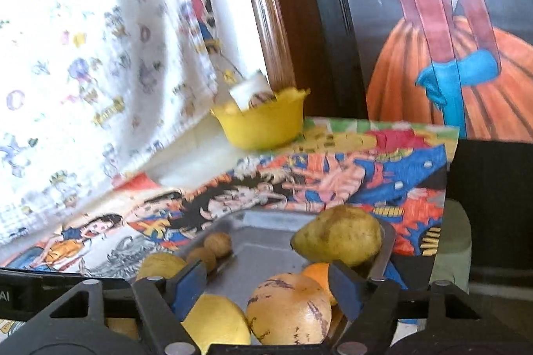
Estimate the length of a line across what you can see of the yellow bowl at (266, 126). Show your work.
Real size ≈ 16.7 cm
Edges: (224, 132), (303, 113)
Apparent size = √((303 − 224)² + (132 − 113)²) = 81 px
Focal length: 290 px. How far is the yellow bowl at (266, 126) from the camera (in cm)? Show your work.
Distance from the camera = focal length × real size / apparent size = 290 × 16.7 / 81 = 59.8 cm
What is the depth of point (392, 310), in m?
0.071
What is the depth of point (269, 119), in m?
0.541
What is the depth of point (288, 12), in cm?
64.0
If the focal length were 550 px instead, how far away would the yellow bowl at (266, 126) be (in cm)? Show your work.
Distance from the camera = focal length × real size / apparent size = 550 × 16.7 / 81 = 113.4 cm
